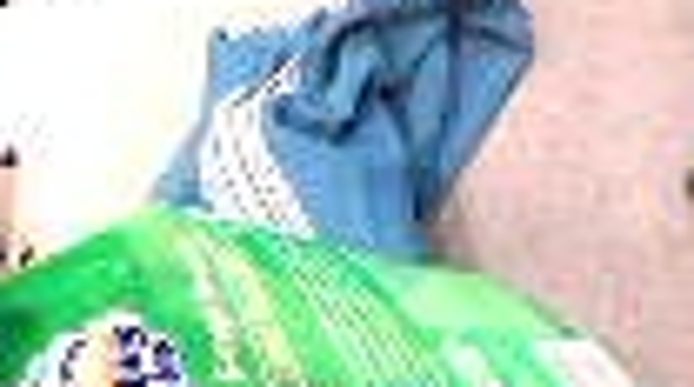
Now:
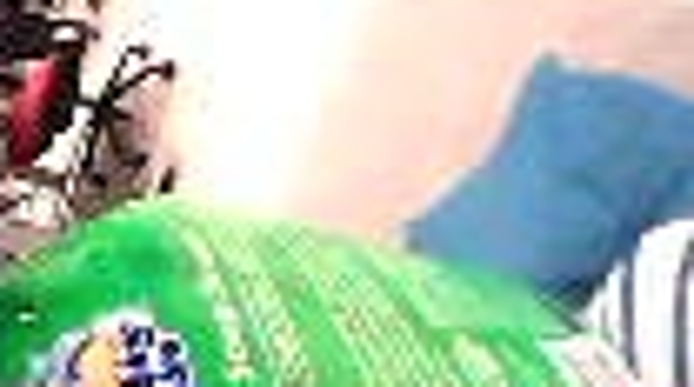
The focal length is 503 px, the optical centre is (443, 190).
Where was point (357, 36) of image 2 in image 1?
[116, 55]
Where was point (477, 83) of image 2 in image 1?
[184, 58]
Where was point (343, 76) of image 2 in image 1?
[109, 87]
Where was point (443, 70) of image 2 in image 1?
[165, 57]
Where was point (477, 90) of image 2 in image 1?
[184, 62]
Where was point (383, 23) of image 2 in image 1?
[131, 40]
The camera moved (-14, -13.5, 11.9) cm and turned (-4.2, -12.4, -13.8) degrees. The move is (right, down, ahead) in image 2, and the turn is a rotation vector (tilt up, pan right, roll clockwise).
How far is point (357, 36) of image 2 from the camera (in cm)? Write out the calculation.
In image 1: (116, 55)
Lens distortion: too large to triangulate
Estimated depth ≈ 47.1 cm
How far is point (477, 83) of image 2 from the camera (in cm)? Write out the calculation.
In image 1: (184, 58)
Lens distortion: too large to triangulate
Estimated depth ≈ 37.7 cm
